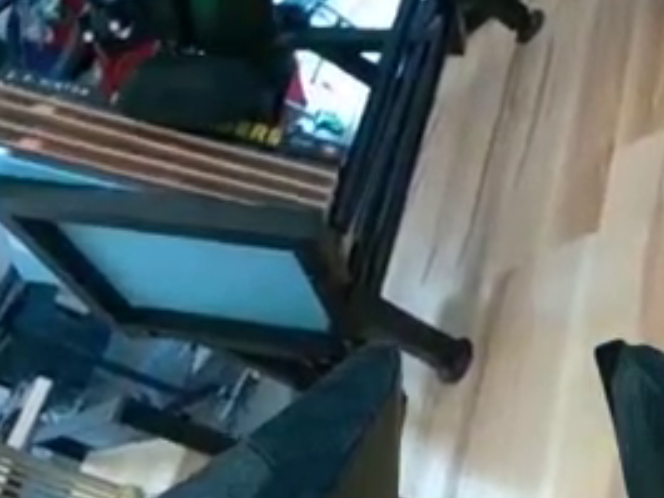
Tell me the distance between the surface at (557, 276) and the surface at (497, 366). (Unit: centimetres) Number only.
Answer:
6.2
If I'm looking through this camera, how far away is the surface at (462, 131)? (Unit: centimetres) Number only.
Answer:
67.3
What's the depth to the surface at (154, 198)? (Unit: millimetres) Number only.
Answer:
436
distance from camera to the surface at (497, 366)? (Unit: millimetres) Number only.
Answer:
461
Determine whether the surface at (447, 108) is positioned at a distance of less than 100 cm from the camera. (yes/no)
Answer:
yes
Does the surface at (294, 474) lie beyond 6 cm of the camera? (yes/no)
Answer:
yes
